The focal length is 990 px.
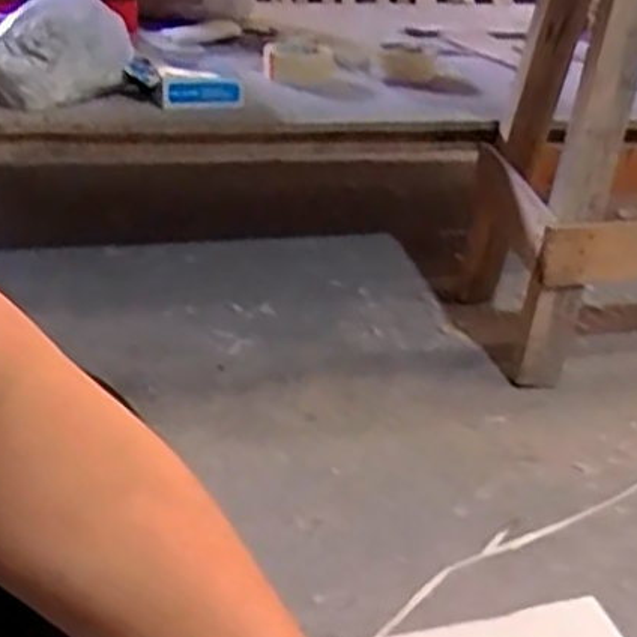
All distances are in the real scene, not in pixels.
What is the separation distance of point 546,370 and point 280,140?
468 mm

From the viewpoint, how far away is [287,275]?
1663 millimetres

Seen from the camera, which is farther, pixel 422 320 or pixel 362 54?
pixel 362 54

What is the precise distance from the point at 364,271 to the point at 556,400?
490 millimetres

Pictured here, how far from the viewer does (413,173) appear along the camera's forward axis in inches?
70.10

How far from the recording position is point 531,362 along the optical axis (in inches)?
50.92

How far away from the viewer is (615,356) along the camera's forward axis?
1455 millimetres

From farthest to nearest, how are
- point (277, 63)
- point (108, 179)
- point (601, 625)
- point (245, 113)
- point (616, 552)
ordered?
point (108, 179)
point (277, 63)
point (245, 113)
point (616, 552)
point (601, 625)

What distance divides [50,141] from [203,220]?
61.7 cm

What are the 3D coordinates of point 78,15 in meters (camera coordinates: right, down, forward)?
(-0.342, -0.434, 1.461)

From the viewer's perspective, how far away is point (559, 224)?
123.9cm

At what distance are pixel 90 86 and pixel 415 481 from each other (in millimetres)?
786

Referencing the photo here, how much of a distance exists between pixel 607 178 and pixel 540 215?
4.00 inches

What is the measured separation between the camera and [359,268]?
66.61 inches

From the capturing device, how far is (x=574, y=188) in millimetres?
1283

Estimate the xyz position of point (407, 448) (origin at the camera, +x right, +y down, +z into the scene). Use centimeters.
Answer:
(10.8, 15.7, 119.0)

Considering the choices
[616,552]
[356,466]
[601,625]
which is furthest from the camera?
[356,466]

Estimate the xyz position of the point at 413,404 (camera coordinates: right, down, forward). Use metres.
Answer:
(0.124, 0.112, 1.284)

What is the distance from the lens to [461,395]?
132.5 cm

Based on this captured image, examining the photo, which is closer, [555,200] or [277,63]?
[555,200]

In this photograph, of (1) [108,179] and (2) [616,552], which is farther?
(1) [108,179]

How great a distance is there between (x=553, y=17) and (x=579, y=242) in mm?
328

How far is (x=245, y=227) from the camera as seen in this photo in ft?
6.373
